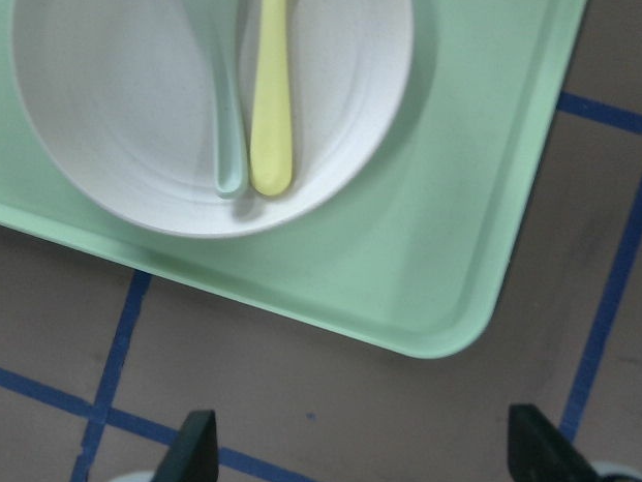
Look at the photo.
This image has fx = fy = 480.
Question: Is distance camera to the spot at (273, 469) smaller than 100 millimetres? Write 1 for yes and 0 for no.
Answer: 0

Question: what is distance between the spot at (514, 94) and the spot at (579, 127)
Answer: approximately 38 millimetres

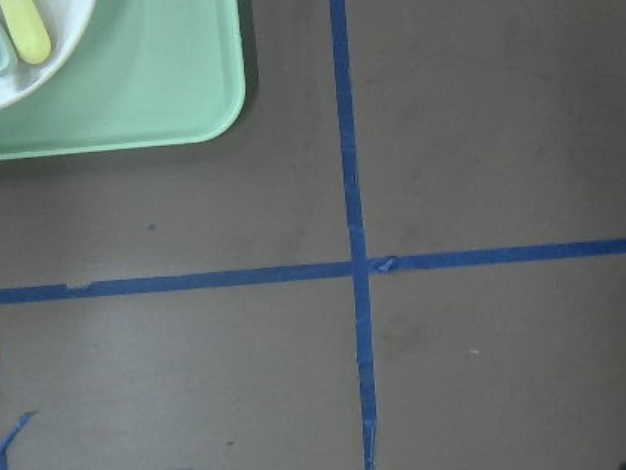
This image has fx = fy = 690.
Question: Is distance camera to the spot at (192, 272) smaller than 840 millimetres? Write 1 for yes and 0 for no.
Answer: 1

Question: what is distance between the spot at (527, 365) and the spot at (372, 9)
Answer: approximately 255 millimetres

